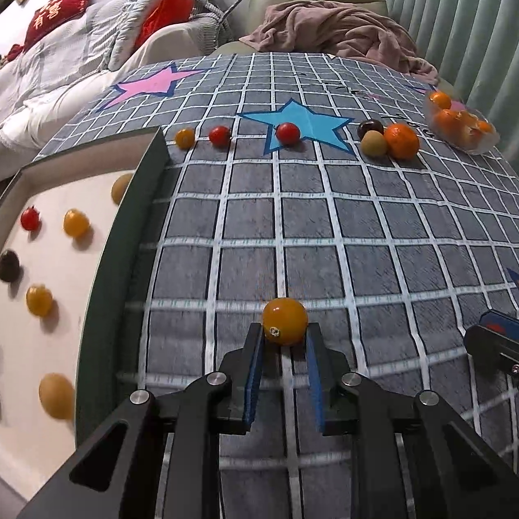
Counting pixel columns from the left edge, does the dark-walled box at (126,247) come after the middle column?
=> No.
In which direction, leftward or rightward from the camera, would a sideways sweep of the yellow cherry tomato at (284,321) bring it into contact with the orange at (401,141)?
=> Rightward.
Consider two statements: the yellow cherry tomato at (284,321) is to the right of the orange at (401,141), and the yellow cherry tomato at (284,321) is to the left of the orange at (401,141). Which statement fails, the second claim or the first claim?
=> The first claim.
